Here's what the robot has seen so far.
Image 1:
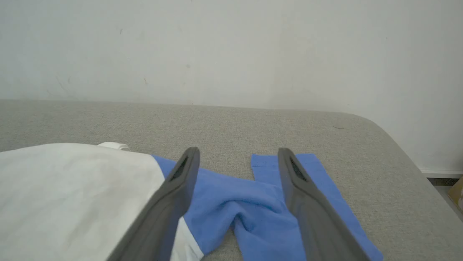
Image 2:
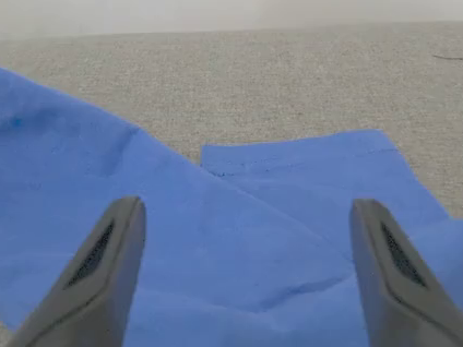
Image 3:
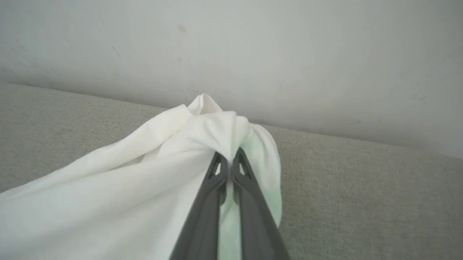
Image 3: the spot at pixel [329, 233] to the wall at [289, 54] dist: 19 cm
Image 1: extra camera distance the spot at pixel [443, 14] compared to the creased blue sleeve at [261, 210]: 20 cm
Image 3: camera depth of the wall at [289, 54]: 21 cm
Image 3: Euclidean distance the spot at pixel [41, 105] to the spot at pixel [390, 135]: 55 cm
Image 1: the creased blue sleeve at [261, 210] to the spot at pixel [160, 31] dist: 46 cm
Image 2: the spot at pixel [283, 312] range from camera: 19 cm
